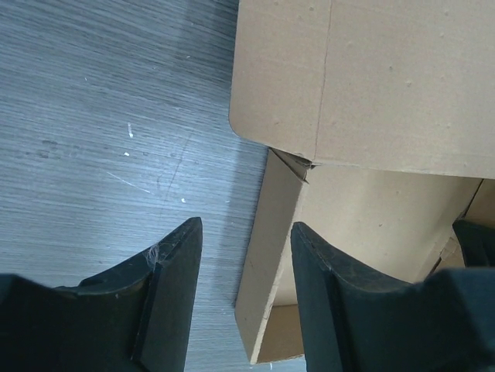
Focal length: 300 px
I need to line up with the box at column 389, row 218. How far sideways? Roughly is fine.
Estimate: 15 cm to the right.
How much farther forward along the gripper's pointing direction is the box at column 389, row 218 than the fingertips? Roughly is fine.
Approximately 9 cm.
